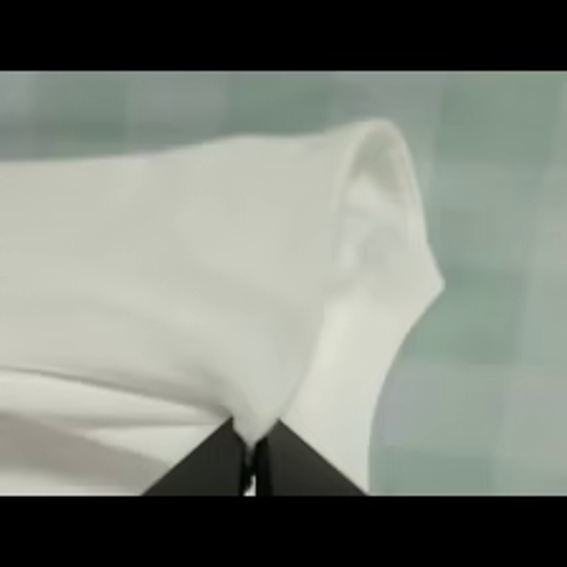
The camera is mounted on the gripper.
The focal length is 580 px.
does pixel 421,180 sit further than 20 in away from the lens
No.
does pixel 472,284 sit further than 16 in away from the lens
No.
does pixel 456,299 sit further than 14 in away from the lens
No.
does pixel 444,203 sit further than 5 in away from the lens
Yes.
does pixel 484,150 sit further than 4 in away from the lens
Yes.
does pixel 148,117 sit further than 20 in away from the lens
No.
